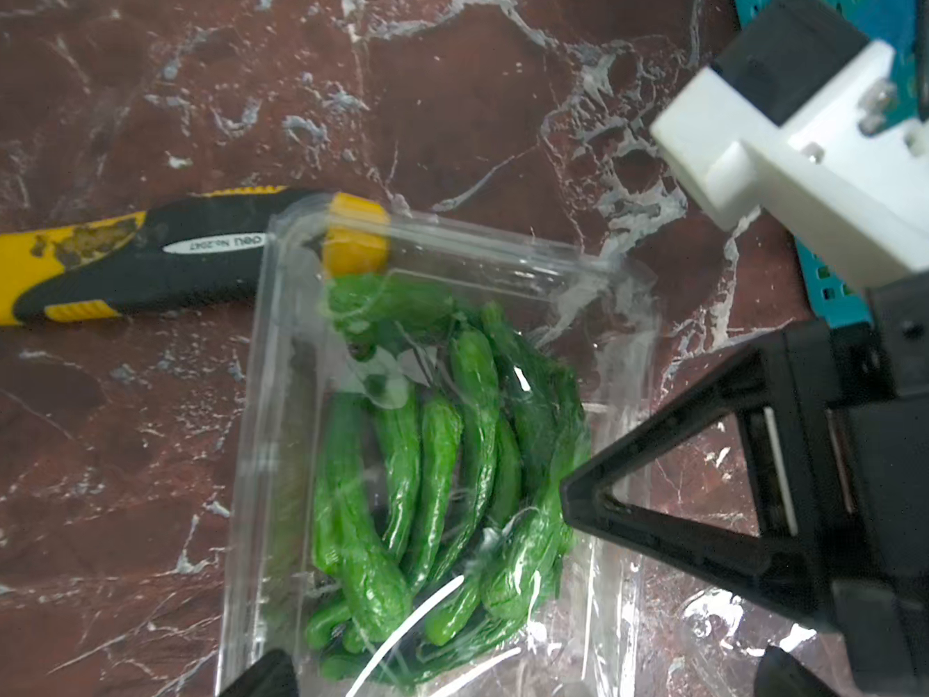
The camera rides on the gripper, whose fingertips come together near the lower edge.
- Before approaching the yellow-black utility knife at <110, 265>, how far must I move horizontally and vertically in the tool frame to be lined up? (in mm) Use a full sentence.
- The in-plane displacement from the gripper axis to the yellow-black utility knife at <110, 265> amounts to 138 mm to the left and 56 mm up.
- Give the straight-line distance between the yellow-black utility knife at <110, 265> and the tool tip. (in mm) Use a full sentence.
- The yellow-black utility knife at <110, 265> sits 178 mm from the gripper's fingertips.
